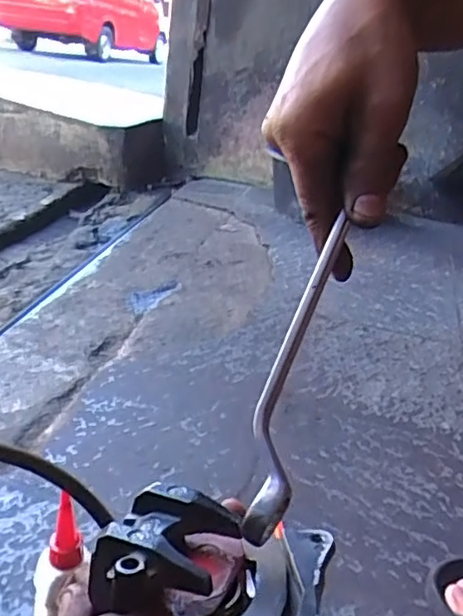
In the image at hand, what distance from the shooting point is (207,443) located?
846mm

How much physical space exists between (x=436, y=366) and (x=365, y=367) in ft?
0.433

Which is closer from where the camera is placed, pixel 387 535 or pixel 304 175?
pixel 304 175

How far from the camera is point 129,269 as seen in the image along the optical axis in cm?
132.0

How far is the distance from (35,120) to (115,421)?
1263 millimetres

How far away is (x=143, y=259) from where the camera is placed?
1371mm

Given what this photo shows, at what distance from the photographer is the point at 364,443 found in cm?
88.1

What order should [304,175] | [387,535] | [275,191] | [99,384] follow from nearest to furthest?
[304,175], [387,535], [99,384], [275,191]

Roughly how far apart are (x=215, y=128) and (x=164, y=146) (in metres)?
0.168

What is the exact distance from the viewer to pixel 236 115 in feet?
5.890

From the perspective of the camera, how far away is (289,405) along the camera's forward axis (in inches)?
36.80

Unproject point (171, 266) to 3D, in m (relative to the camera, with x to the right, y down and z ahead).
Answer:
(-0.134, -0.093, 1.344)

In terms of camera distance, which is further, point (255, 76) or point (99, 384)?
point (255, 76)

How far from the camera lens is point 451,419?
94.5cm

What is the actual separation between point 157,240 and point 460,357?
0.738 meters

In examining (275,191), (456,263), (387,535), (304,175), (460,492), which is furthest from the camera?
(275,191)

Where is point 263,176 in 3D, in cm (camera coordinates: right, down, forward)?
(9.8, -40.4, 183.1)

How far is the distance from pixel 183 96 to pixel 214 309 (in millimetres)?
915

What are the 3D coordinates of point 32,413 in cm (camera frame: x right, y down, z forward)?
(-28.7, 15.2, 87.3)

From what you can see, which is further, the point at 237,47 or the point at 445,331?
the point at 237,47

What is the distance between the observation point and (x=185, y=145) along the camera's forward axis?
6.169 feet

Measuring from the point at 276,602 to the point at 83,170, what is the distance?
66.83 inches

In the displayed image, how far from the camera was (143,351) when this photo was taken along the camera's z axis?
1037 millimetres
